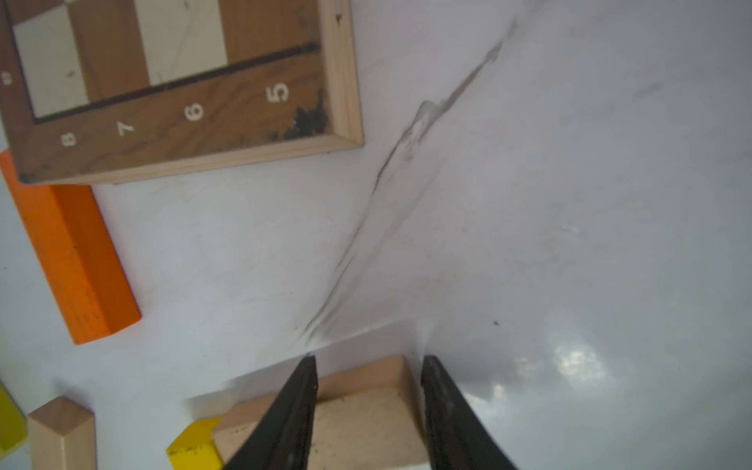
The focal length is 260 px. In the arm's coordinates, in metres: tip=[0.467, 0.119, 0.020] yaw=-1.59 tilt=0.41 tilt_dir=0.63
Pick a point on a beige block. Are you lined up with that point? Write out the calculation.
Beige block: at (358, 423)
Going straight down, the gripper lands at: (368, 375)
Offset right in the picture ≈ -0.001 m
Offset up in the picture ≈ -0.010 m
Picture right, in the arm's axes = (cos(yaw), sin(yaw)) = (cos(-1.59), sin(-1.59)) = (-0.019, -1.000)
Picture up, in the arm's axes = (-sin(yaw), cos(yaw)) = (1.000, -0.019)
Move = offset right × picture right + offset up × picture up = -0.001 × (-0.019, -1.000) + (-0.010) × (1.000, -0.019) = (-0.010, 0.001) m
New position = tip + move = (0.467, 0.119) + (-0.010, 0.001) = (0.457, 0.120) m
Length of the move = √((-0.010)² + 0.001²) = 0.010 m
Lined up (within 0.02 m)? 0.010 < 0.02, so yes
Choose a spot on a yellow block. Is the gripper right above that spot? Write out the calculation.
Yellow block: at (196, 447)
Going straight down, the gripper lands at: (368, 375)
Offset right in the picture ≈ -0.073 m
Offset up in the picture ≈ -0.040 m
Picture right, in the arm's axes = (cos(yaw), sin(yaw)) = (cos(-1.59), sin(-1.59)) = (-0.019, -1.000)
Picture up, in the arm's axes = (-sin(yaw), cos(yaw)) = (1.000, -0.019)
Move = offset right × picture right + offset up × picture up = -0.073 × (-0.019, -1.000) + (-0.040) × (1.000, -0.019) = (-0.039, 0.074) m
New position = tip + move = (0.467, 0.119) + (-0.039, 0.074) = (0.428, 0.193) m
Length of the move = √((-0.039)² + 0.074²) = 0.084 m
Lined up (within 0.02 m)? 0.084 ≥ 0.02, so no
